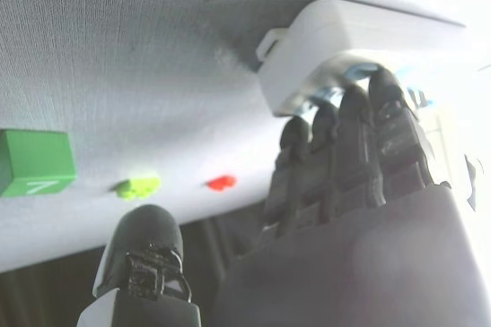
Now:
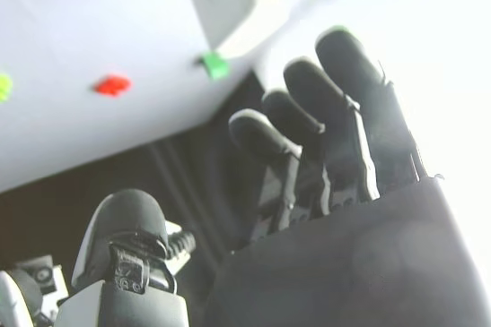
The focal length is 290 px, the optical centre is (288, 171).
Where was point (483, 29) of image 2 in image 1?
out of view
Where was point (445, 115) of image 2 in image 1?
out of view
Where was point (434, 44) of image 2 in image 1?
out of view
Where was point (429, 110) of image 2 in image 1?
out of view
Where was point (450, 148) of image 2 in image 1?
out of view
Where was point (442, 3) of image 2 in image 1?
out of view
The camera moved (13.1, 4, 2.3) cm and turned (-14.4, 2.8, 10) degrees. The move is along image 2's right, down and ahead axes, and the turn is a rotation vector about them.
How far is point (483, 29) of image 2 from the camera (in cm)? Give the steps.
Match in image 1: out of view, so can't triangulate
Estimated depth ≈ 49.7 cm
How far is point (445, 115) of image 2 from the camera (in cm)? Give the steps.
Match in image 1: out of view, so can't triangulate
Estimated depth ≈ 56.7 cm
